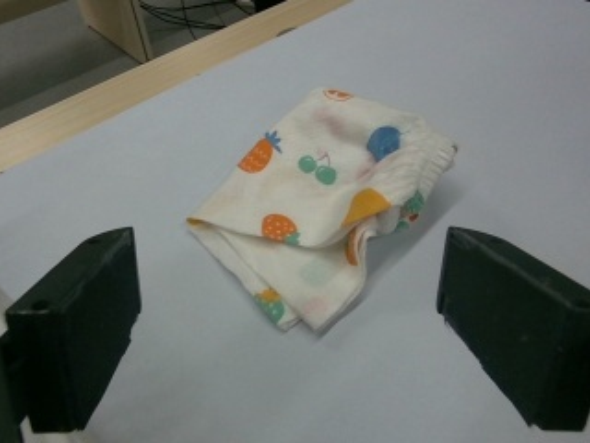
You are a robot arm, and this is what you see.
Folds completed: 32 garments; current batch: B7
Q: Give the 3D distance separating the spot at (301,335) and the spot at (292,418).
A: approx 4.6 centimetres
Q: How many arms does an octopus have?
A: An octopus has eight arms.
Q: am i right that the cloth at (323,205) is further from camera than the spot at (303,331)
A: Yes.
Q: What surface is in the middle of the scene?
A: A plain, pale table-like surface
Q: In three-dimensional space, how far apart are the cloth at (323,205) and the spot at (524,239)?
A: My estimate is 13.6 centimetres.
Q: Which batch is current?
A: The current batch is B7.
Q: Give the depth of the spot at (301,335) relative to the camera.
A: About 23.4 centimetres from the camera.
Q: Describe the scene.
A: A folded white fabric item with a colourful fruit print and a gathered edge lies on a pale surface. Two dark gripper fingers reach in from the left and right. A light wooden edge and some dark cables show in the background at the top left.
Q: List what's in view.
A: Fruit-print fabric item, two dark gripper fingers, pale surface, wooden edge, cables
